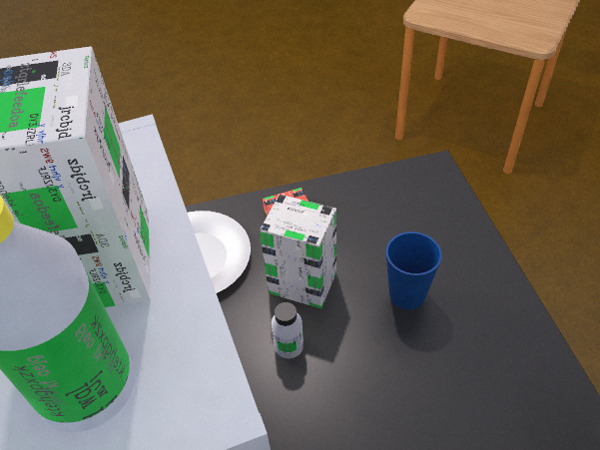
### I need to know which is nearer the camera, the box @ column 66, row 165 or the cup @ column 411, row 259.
The box.

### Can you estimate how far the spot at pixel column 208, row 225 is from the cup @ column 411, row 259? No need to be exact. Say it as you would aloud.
Three hundred fifty-one millimetres.

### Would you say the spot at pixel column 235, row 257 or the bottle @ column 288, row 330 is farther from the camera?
The spot at pixel column 235, row 257.

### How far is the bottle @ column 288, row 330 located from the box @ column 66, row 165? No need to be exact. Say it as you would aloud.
Five hundred thirty-two millimetres.

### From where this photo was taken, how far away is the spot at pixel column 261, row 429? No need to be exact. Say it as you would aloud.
Four hundred four millimetres.

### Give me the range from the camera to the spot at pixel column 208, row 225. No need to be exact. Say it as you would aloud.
One thousand sixty-two millimetres.

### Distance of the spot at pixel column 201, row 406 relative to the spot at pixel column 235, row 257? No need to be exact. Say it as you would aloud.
Six hundred one millimetres.

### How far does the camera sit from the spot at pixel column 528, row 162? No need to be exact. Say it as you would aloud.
Two thousand sixty-two millimetres.

